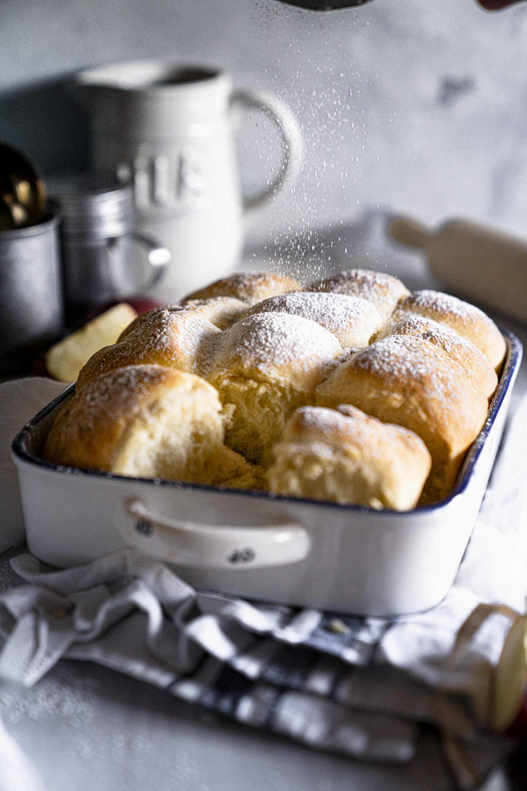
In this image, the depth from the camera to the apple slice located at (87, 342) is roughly 692 millimeters.
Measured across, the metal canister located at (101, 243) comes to 82 millimeters.
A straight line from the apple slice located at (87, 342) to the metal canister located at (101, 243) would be 99 millimeters long.
